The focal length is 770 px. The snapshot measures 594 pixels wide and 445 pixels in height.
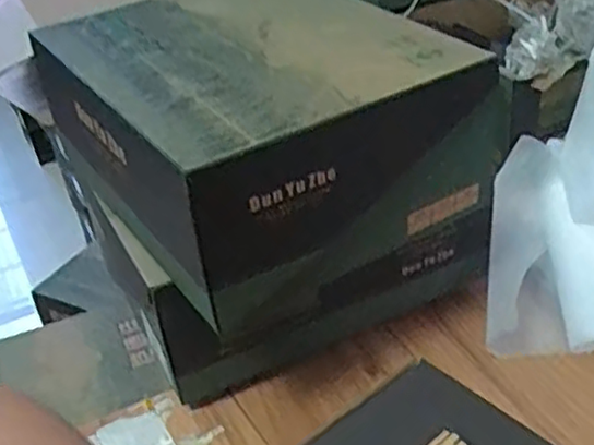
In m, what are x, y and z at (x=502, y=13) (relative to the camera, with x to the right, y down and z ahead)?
(0.294, -0.299, 1.097)

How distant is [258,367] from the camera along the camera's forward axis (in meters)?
0.672

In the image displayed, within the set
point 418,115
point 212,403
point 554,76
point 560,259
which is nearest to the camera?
point 418,115

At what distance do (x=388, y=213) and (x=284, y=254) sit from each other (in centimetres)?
8.7

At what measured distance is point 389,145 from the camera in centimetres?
53.5

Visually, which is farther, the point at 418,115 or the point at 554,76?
the point at 554,76

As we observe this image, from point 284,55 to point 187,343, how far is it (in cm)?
24.3

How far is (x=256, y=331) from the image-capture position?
0.643 m

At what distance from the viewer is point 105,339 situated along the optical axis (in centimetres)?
109.1

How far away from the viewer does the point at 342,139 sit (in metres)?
0.520

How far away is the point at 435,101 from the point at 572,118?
0.388 meters

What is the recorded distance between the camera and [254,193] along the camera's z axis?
484 millimetres

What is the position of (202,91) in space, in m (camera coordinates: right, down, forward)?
(-0.066, -0.092, 0.547)

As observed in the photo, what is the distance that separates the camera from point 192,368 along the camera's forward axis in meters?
0.652

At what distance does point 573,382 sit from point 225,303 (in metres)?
0.342

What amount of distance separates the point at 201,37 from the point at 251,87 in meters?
0.107

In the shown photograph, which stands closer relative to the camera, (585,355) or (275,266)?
(275,266)

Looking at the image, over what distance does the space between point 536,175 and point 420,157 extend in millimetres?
343

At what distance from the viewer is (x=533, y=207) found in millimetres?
820

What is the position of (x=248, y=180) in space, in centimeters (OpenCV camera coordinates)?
(-3.0, -2.6, 47.9)

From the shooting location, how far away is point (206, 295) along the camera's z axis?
52.8 centimetres

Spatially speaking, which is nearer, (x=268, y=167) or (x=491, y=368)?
(x=268, y=167)

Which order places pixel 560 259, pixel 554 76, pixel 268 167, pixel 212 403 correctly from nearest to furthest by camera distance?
1. pixel 268 167
2. pixel 212 403
3. pixel 560 259
4. pixel 554 76
